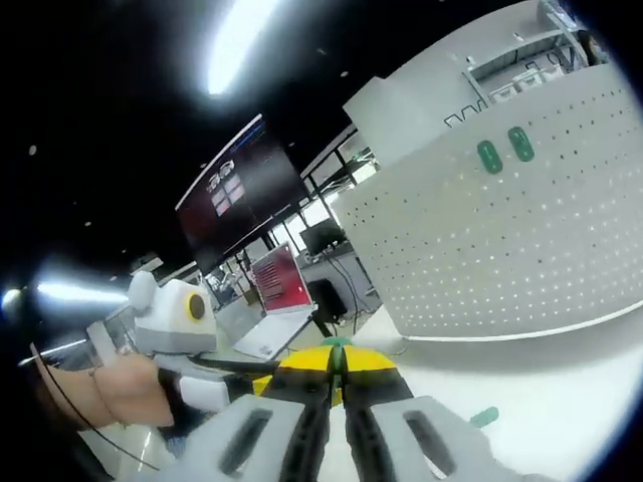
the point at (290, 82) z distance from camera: 183 cm
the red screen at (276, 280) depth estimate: 80 cm
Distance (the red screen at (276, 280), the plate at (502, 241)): 74 cm
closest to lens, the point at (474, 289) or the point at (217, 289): The point at (474, 289)
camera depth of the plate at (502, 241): 23 cm
